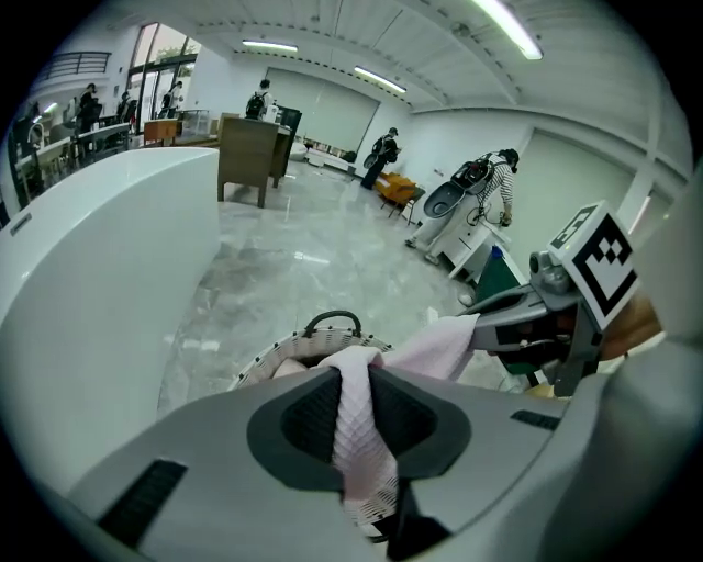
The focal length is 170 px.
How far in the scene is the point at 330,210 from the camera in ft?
6.214

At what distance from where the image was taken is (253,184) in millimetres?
1178

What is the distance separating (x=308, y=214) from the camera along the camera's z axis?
1.596 meters

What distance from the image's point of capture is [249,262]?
87.0 centimetres

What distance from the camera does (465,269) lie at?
2068 millimetres

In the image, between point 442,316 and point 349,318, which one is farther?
point 442,316

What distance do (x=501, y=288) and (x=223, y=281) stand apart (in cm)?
199.0

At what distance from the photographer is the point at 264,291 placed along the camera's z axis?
0.784m

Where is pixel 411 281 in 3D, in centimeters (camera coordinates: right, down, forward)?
(49.9, -1.1, 145.2)

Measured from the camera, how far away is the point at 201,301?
1.948ft

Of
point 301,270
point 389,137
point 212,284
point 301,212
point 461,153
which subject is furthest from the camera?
point 389,137

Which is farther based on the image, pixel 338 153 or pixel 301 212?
pixel 338 153

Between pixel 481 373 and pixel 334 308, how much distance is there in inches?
46.82

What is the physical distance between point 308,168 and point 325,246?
3.330 m

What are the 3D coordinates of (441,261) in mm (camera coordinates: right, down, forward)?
(1205, -298, 2194)

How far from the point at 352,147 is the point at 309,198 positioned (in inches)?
153.52

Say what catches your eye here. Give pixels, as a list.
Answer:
- hall (483, 186)
- cloth (363, 423)
- basket (287, 353)

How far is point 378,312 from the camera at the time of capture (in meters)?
1.019
